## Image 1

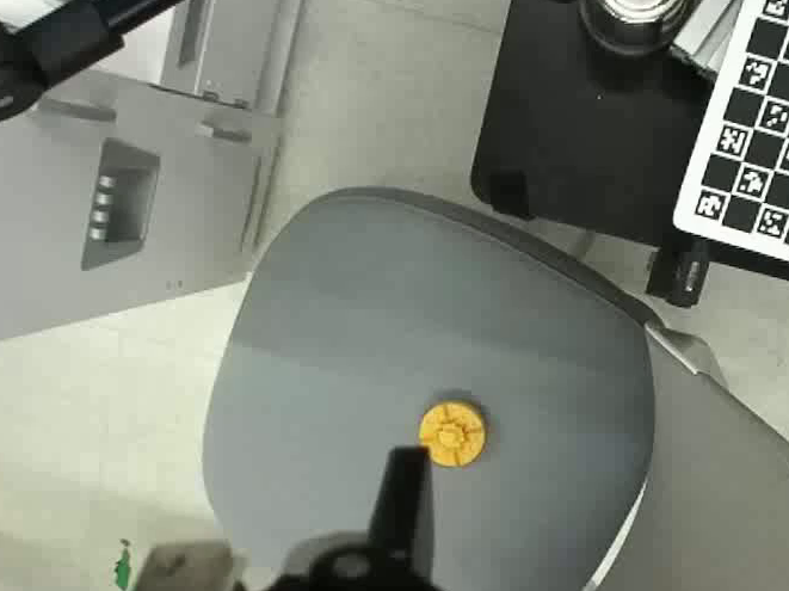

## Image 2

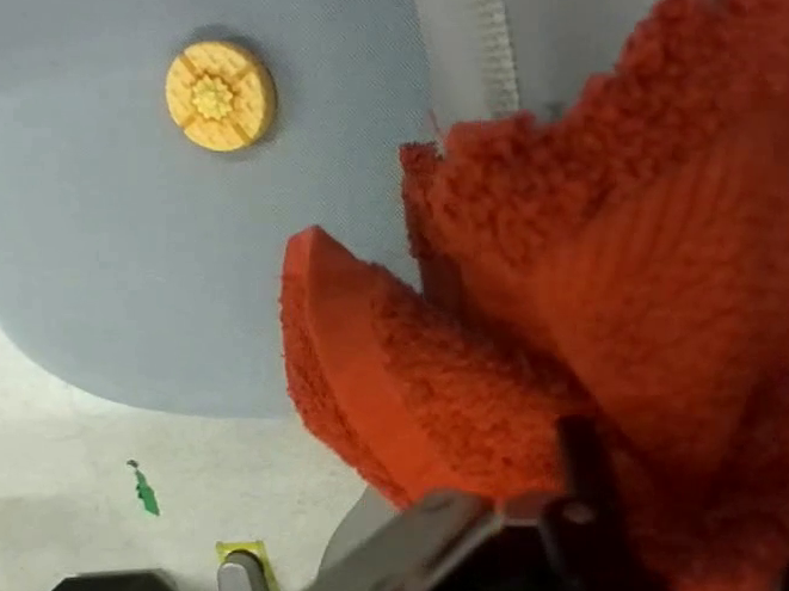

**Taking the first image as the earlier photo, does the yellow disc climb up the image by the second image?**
yes

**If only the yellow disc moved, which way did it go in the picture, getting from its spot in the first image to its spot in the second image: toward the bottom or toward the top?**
toward the top

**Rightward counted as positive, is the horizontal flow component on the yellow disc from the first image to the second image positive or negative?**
negative

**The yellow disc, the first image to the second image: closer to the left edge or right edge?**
left edge

